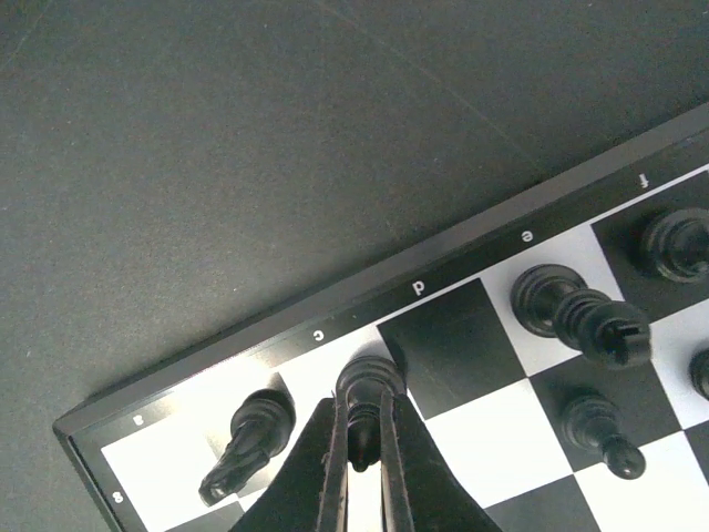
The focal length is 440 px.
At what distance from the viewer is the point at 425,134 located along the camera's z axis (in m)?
0.130

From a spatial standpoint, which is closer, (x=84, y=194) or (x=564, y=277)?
(x=564, y=277)

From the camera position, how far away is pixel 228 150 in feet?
0.444

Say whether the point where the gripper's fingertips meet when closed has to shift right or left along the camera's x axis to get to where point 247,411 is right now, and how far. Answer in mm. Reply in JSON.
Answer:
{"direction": "left", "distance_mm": 32}

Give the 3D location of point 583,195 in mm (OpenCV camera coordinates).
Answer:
(61, -19, 113)

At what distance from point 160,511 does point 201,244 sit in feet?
0.281

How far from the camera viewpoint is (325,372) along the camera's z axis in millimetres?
125

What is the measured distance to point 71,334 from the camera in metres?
0.148

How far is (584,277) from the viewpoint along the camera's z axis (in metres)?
0.115

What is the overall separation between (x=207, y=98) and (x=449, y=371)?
110 mm

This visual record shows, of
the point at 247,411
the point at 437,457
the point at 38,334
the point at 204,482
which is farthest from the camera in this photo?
the point at 38,334

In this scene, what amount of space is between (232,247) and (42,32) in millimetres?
90

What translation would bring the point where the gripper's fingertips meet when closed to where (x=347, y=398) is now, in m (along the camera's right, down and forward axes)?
(-0.003, 0.001, 0.017)

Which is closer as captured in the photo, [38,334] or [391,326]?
[391,326]

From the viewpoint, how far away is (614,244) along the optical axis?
113 millimetres

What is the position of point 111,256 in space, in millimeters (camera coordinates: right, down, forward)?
(-79, -4, 143)

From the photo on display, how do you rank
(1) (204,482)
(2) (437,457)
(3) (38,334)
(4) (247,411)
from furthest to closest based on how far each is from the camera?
(3) (38,334), (4) (247,411), (1) (204,482), (2) (437,457)

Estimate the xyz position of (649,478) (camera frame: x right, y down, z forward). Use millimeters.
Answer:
(84, 59, 120)

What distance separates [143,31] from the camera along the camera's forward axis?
133 millimetres

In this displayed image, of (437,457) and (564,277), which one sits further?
(564,277)

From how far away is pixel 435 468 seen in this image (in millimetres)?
61

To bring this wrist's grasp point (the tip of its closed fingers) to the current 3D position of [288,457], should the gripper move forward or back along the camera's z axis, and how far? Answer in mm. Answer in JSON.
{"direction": "back", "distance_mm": 31}

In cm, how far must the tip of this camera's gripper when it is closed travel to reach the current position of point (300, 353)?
3.5

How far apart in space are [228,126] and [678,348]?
14.3cm

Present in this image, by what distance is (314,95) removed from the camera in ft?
0.430
